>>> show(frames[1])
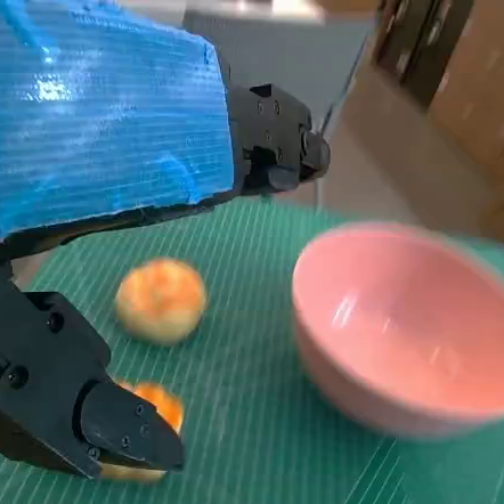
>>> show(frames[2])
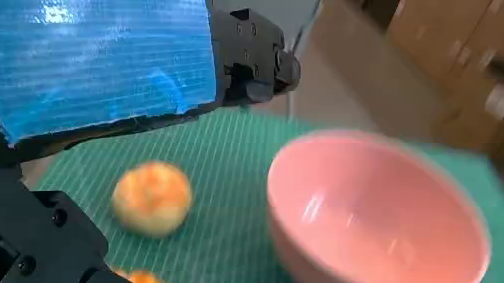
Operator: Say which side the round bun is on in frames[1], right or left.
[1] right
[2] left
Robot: [2] left
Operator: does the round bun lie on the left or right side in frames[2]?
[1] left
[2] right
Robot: [1] left
